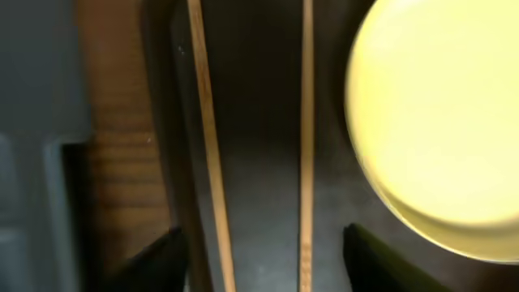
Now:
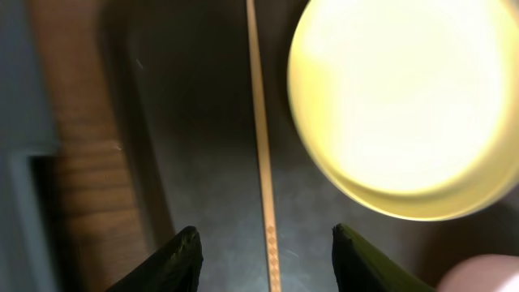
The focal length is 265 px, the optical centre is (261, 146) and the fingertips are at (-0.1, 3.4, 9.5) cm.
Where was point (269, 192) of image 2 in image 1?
[308, 205]
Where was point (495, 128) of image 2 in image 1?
out of view
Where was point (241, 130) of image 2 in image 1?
[284, 136]
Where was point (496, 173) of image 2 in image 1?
out of view
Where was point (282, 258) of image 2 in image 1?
[315, 278]
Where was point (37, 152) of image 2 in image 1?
[70, 140]
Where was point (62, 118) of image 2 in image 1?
[98, 106]
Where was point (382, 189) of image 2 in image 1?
[433, 213]
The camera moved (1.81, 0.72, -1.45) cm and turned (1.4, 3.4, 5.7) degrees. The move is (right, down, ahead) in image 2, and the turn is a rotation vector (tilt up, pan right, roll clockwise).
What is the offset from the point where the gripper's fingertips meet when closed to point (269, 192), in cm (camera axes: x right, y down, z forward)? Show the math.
Same point in image 1: (308, 205)
Lens distortion: small
Corrected for the turn = (308, 205) rotated by (-1.4, -3.4, -5.7) degrees = (298, 207)
Parallax in x = 298 - 269 = 29 px
Pixels from centre = 298 - 261 = 37 px
Depth = (focal length * move right - pixels from centre * move ahead) / parallax = (265 * 1.81 - 37 * (-1.45)) / 29 = (479.65 - (-53.65)) / 29 = 533.3 / 29 = 18.4 cm
Right of the camera = (x - centre x) * depth / focal length = (269 - 261) * 18.4 / 265 = 0.6 cm
Down from the camera = (y - centre y) * depth / focal length = (192 - 146) * 18.4 / 265 = 3.2 cm
Offset = (right, down, depth) - fingertips = (0.6, 3.2, 18.4) - (-0.1, 3.4, 9.5) = (0.7, -0.2, 8.9) cm
Between the fingers? no
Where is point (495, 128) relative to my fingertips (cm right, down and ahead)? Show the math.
Same point in image 1: out of view, so can't triangulate
Depth ~ 19.5 cm
Right of the camera ~ 17.5 cm
Down from the camera ~ -1.4 cm
Offset = (right, down, depth) - fingertips = (17.5, -1.4, 19.5) - (-0.1, 3.4, 9.5) = (17.6, -4.8, 10.0) cm
Between the fingers? no
